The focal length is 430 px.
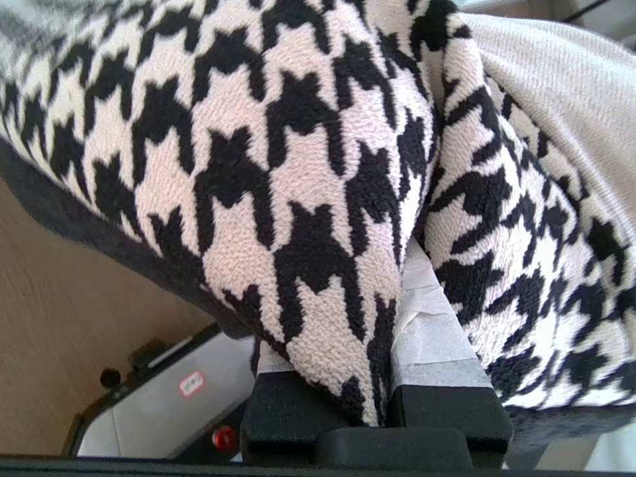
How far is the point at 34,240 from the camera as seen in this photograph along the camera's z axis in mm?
655

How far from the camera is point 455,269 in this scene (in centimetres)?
10.5

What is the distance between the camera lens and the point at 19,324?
2.136ft

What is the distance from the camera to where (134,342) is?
2.450ft

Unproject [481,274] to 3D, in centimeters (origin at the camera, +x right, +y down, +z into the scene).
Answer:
(4.0, 0.9, 10.5)

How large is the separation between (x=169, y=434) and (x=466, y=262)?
47.5 centimetres

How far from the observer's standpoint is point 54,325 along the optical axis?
681 millimetres

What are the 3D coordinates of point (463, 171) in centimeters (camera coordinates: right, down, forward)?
(3.4, -1.6, 10.2)

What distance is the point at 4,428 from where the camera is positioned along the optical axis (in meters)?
0.608

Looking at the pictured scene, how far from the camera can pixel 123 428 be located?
0.451 metres

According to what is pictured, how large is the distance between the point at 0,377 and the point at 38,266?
6.65 inches

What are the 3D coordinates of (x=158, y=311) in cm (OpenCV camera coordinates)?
(-29.2, 13.3, 78.6)

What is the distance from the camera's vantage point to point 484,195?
10.1 centimetres

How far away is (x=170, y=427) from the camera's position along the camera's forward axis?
0.480 meters
